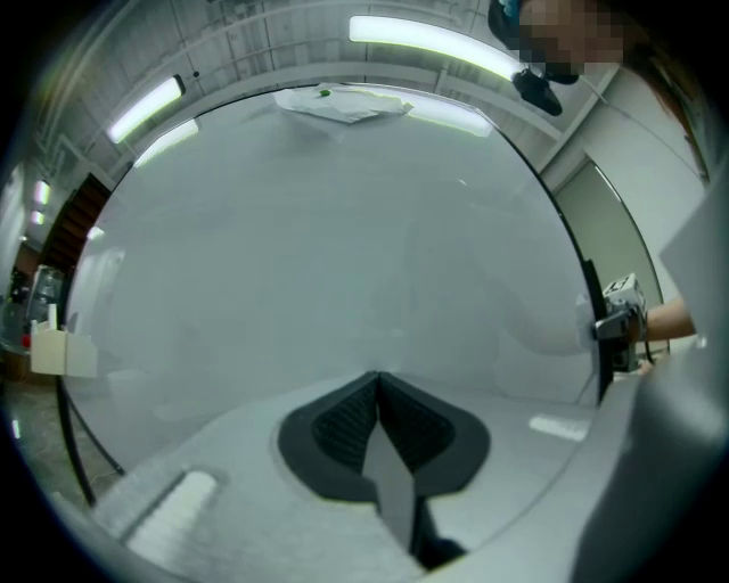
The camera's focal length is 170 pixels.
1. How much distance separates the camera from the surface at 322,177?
0.217 m
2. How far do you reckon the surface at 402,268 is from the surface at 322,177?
0.174 m
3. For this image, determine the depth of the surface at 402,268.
0.208 m
